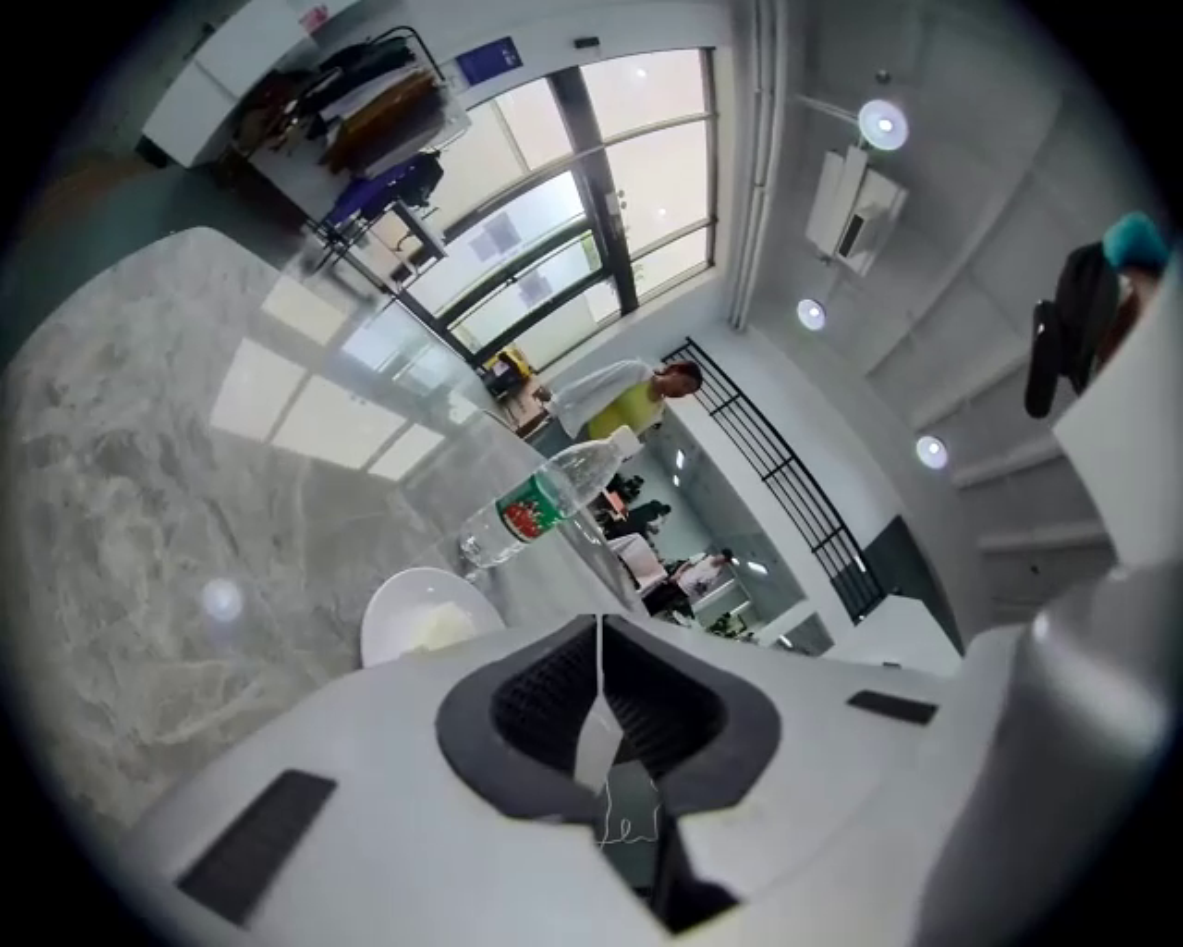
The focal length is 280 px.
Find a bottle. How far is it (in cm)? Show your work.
Position in the image: (568, 481)
Edge pixels: (467, 555), (635, 434)
Size in the image = √((635 − 467)² + (555 − 434)²) = 207 px
Real size ≈ 24.1 cm
Depth = focal length × real size ÷ size in the image = 280 × 24.1 ÷ 207 = 32.6 cm
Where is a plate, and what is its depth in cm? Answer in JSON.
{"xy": [409, 596], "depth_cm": 20.4}
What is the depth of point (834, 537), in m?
3.840
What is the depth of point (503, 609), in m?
0.310
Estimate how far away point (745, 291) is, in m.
4.092
